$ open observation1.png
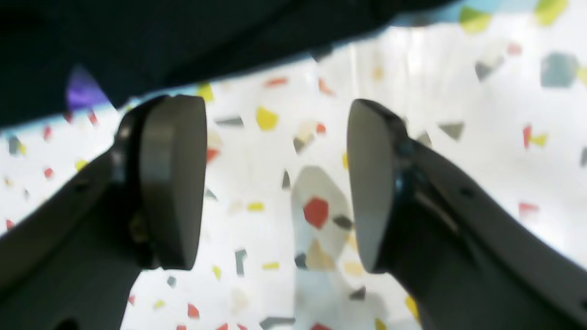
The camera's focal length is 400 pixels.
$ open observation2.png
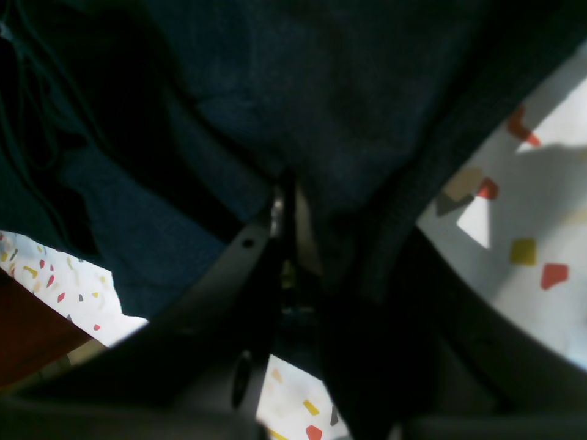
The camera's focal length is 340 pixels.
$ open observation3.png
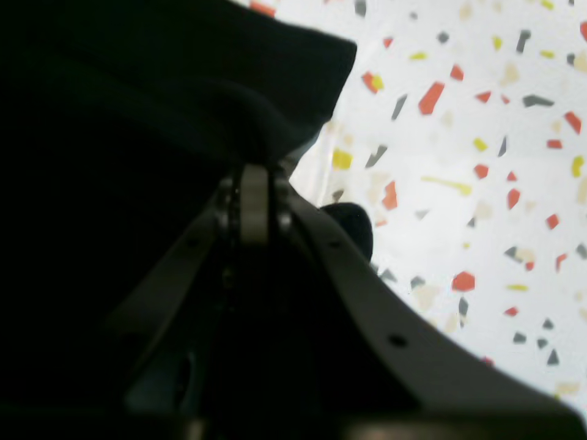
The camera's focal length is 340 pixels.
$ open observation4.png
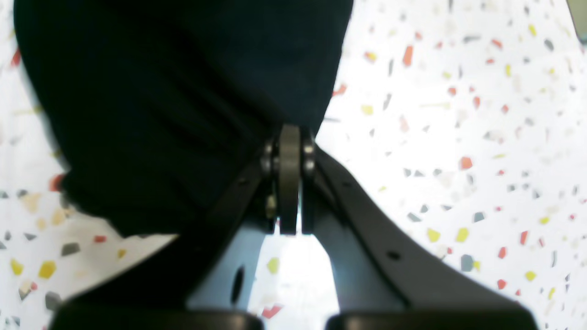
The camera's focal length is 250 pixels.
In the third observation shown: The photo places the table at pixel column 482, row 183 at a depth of 20 cm.
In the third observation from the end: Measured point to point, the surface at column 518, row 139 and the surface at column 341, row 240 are 5 cm apart.
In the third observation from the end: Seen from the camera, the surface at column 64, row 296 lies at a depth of 32 cm.
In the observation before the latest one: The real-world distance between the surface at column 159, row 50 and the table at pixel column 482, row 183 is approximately 18 cm.
